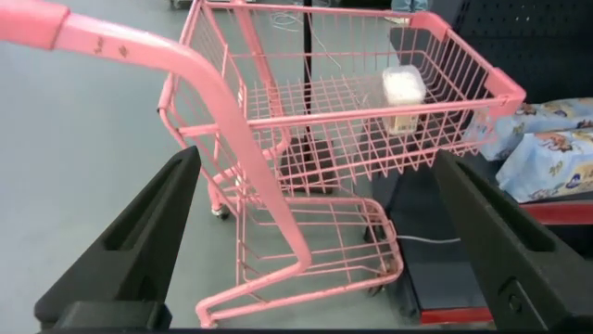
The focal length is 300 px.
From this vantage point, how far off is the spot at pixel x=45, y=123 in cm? 150.8 centimeters
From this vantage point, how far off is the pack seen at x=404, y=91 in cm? 48.9 centimeters
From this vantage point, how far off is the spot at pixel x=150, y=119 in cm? 154.5 centimeters
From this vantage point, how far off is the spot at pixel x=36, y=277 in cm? 102.6 centimeters
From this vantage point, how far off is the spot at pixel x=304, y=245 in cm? 55.2 centimeters
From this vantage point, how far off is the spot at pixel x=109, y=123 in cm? 151.9 centimeters
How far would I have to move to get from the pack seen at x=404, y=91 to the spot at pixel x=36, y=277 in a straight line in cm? 126.4 centimeters
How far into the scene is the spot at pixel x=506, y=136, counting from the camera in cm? 57.0 centimeters
